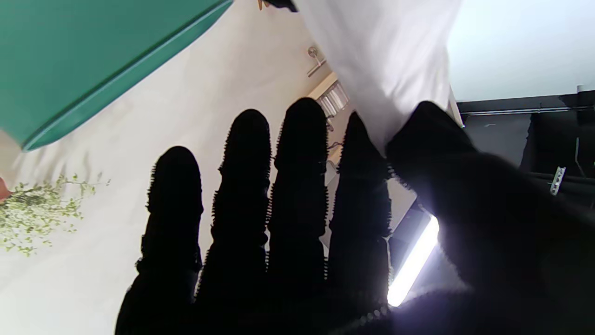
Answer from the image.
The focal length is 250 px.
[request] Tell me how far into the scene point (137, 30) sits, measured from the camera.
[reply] Approximately 0.211 metres.
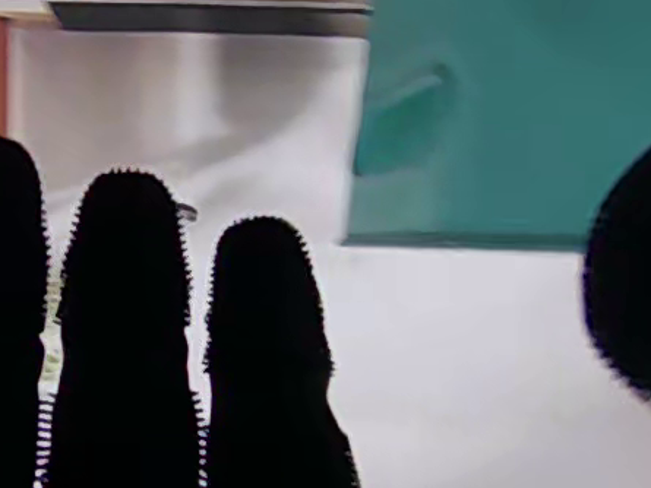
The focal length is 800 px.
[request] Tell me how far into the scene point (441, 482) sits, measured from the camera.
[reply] Approximately 0.632 metres.
